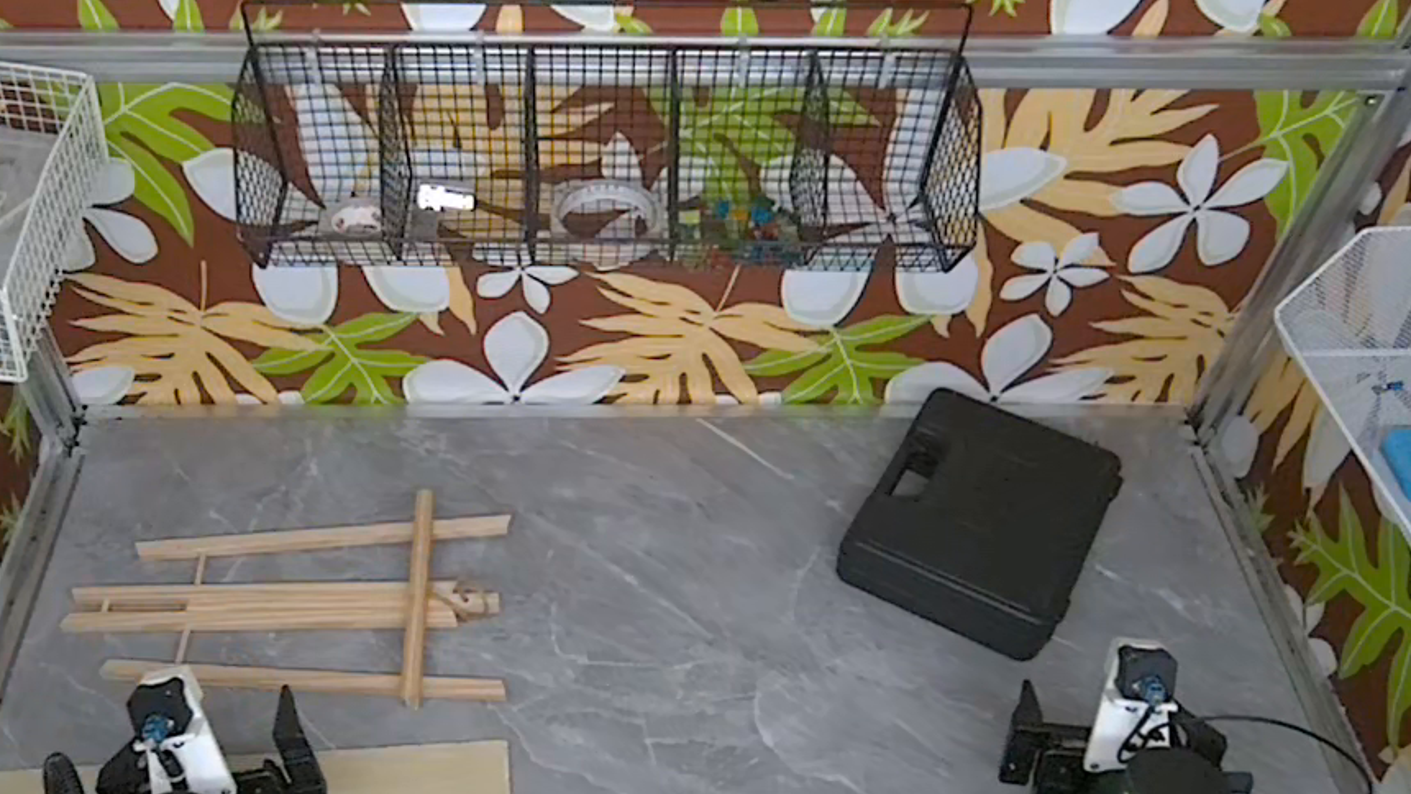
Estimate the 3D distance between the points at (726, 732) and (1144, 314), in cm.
60.0
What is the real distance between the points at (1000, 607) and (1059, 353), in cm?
34.9
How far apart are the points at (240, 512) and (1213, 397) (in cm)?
98.9
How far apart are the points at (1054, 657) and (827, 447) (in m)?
0.30
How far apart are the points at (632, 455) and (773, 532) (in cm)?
16.0
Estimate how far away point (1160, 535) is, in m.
1.14
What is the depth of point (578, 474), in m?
1.17
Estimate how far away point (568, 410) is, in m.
1.27
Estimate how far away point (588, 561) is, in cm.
112.0
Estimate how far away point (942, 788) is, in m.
0.98
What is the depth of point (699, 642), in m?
1.06
